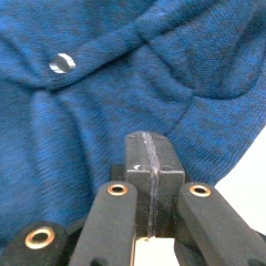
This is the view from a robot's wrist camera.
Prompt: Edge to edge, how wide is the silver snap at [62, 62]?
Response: 0.016 metres

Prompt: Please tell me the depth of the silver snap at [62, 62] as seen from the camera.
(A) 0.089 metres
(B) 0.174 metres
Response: (B)

